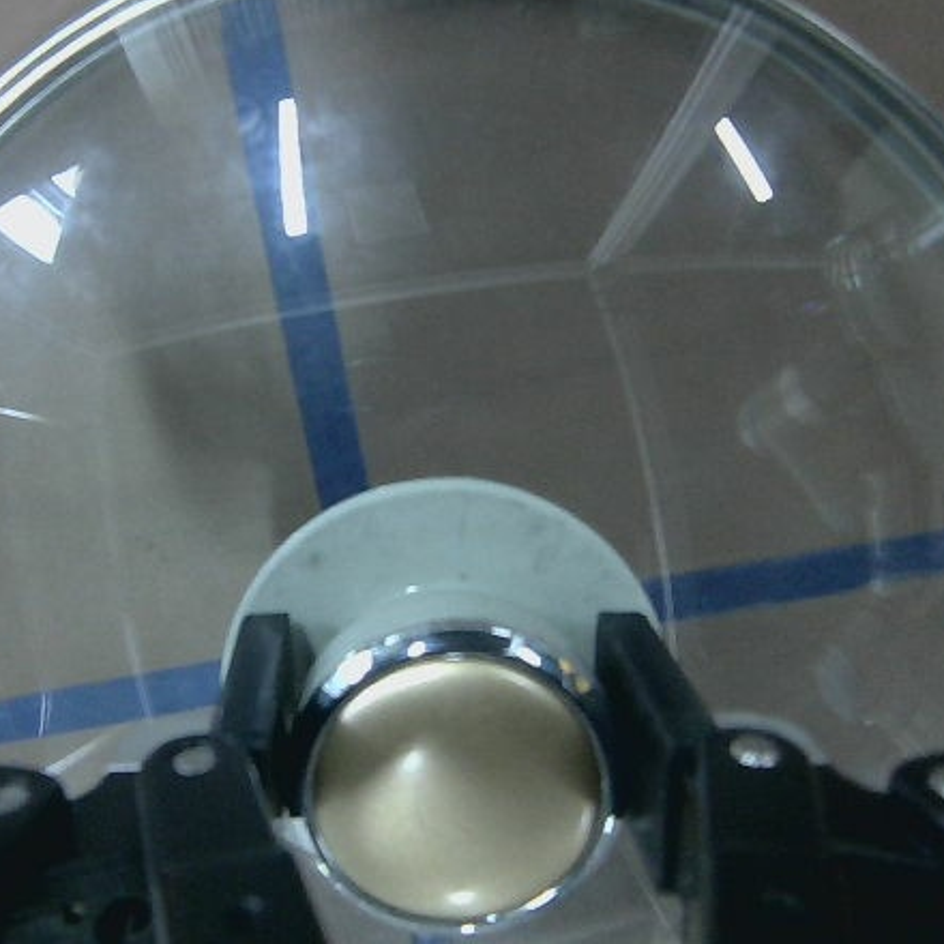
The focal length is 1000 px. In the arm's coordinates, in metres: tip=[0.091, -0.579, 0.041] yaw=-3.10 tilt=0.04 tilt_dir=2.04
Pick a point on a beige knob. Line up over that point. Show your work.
Beige knob: at (455, 773)
Spot straight below the gripper: (448, 669)
Offset right in the picture ~ 0.000 m
Offset up in the picture ~ 0.000 m
Picture right, in the arm's axes = (cos(yaw), sin(yaw)) = (cos(-3.10), sin(-3.10)) = (-0.999, -0.042)
Picture up, in the arm's axes = (-sin(yaw), cos(yaw)) = (0.042, -0.999)
Move = offset right * picture right + offset up * picture up = 0.000 * (-0.999, -0.042) + 0.000 * (0.042, -0.999) = (0.000, 0.000) m
Target = tip + move = (0.091, -0.579) + (0.000, 0.000) = (0.091, -0.579) m
Length of the move = sqrt(0.000**2 + 0.000**2) = 0.000 m
Already lined up (within 0.02 m)? 0.000 < 0.02, so yes
